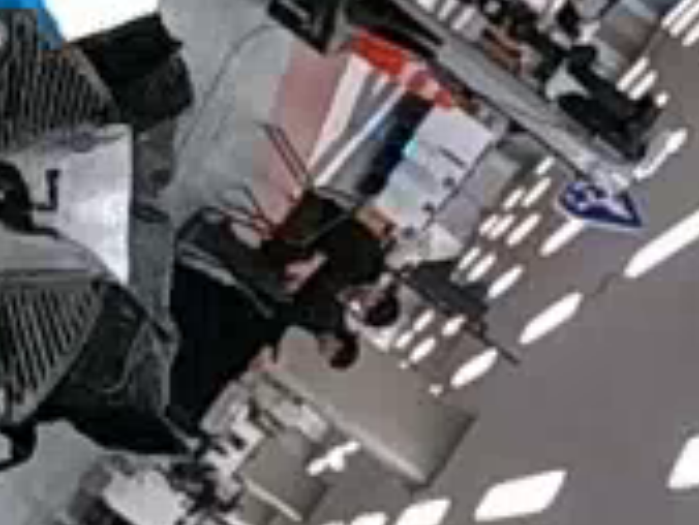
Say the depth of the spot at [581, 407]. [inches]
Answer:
Somewhere near 213.8 inches.
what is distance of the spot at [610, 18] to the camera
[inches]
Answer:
387.6 inches, roughly.
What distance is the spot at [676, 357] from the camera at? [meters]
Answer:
Its depth is about 4.752 meters.
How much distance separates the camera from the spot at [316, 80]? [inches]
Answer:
It's roughly 200.4 inches from the lens.
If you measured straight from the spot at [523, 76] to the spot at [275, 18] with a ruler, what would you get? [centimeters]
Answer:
Estimated: 100.6 centimeters.
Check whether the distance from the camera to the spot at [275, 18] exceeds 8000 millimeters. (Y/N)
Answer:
N
